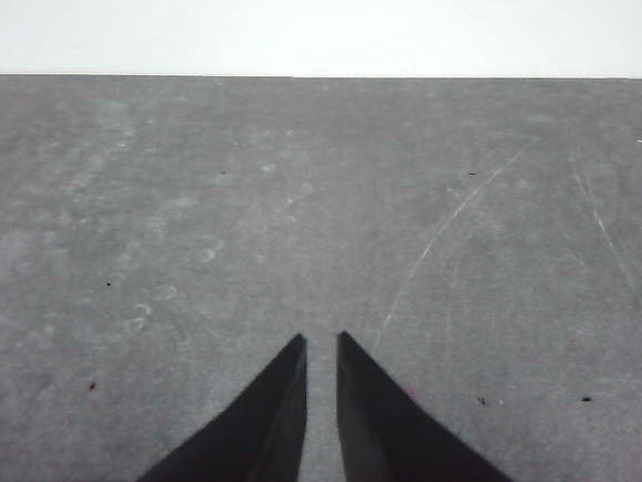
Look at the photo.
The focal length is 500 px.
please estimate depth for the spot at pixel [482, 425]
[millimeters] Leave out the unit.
242

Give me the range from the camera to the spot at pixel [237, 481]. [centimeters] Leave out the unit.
6.8

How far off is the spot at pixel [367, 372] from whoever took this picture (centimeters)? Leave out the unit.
10.0

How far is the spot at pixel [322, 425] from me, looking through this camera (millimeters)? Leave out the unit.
240

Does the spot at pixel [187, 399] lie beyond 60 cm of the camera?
Nope

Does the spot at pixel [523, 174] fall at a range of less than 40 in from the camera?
Yep

